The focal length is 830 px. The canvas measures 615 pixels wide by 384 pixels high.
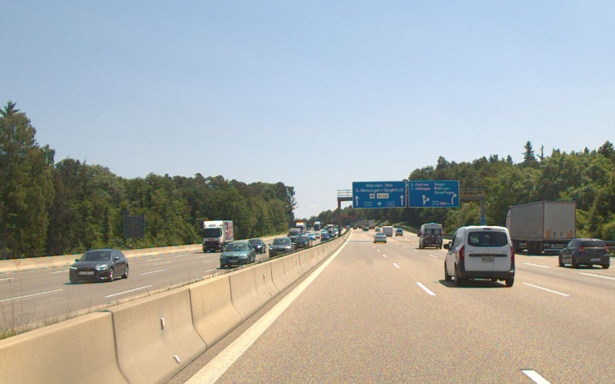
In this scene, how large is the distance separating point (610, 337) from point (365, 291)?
35.2 ft

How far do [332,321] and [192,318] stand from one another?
431cm

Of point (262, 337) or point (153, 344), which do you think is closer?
point (153, 344)

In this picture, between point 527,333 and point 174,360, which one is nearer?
point 174,360

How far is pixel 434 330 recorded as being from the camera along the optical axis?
44.2 ft

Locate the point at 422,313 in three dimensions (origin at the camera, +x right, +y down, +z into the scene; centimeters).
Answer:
(229, 231, 1643)

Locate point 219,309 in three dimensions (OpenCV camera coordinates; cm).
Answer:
(-136, 174, 1302)

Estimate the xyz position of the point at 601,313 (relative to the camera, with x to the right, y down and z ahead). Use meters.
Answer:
(5.81, 2.29, 15.99)

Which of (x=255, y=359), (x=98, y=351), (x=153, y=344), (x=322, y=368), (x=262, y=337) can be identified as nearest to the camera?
(x=98, y=351)

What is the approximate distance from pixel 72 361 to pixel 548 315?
11.3 meters

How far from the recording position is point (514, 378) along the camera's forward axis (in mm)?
8799

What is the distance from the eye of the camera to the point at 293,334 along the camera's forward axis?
12.8 meters

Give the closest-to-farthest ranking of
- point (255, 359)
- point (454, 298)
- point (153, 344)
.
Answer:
point (153, 344), point (255, 359), point (454, 298)

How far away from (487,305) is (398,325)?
15.2 ft

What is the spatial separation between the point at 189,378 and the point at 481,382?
10.2ft

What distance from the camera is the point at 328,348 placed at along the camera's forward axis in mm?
11251

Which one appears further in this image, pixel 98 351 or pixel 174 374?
pixel 174 374

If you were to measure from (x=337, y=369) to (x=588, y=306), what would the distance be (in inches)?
387

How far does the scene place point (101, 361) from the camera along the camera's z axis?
7137mm

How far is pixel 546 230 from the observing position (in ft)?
201

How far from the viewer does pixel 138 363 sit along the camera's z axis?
8.10m

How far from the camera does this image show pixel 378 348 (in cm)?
1123

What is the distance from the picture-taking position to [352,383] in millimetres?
8581
